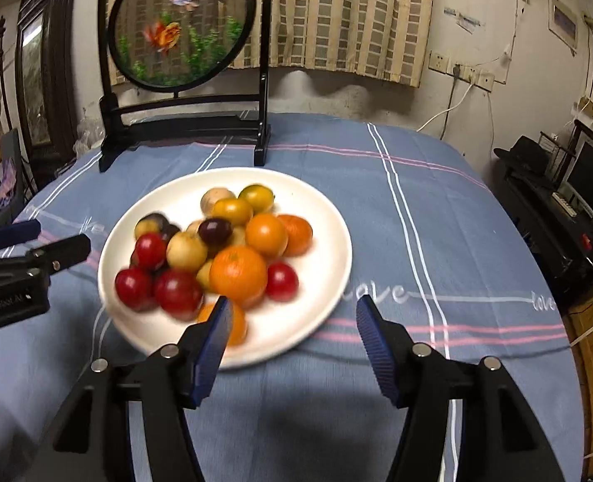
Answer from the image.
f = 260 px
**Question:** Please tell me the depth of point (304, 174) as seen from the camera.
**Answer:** Estimated at 38 centimetres.

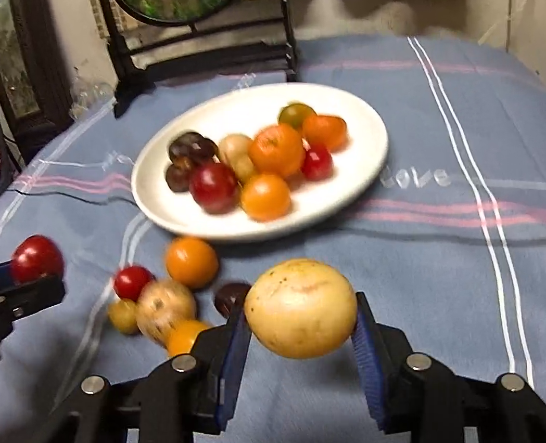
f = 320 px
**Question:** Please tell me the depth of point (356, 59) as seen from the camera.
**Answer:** Estimated at 49 centimetres.

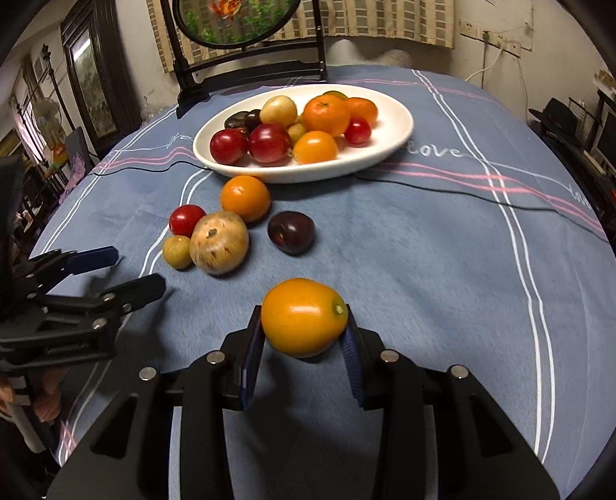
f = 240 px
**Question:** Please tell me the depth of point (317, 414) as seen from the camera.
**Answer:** Estimated at 10 centimetres.

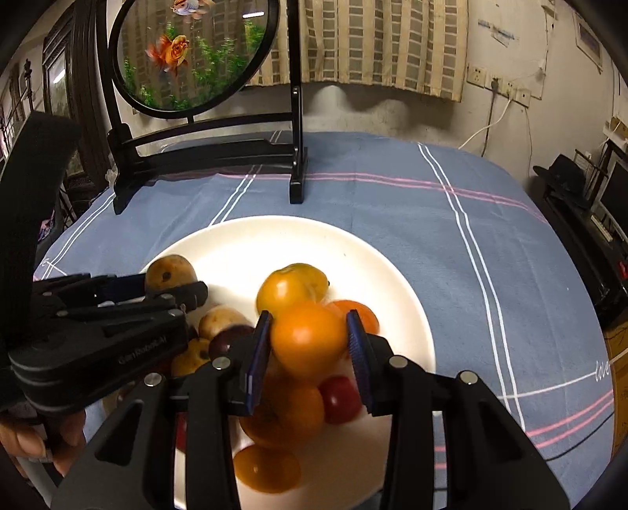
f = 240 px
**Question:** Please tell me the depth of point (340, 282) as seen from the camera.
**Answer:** Estimated at 20 centimetres.

